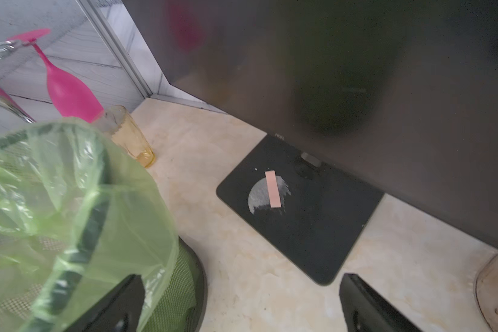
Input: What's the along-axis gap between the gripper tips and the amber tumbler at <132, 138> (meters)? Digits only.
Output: 0.350
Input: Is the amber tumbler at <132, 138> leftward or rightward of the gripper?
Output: left
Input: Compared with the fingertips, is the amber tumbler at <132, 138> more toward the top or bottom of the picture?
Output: top
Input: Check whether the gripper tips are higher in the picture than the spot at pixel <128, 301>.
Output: yes
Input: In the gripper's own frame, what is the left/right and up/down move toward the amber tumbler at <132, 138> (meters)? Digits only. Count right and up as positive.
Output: (-0.247, -0.078)
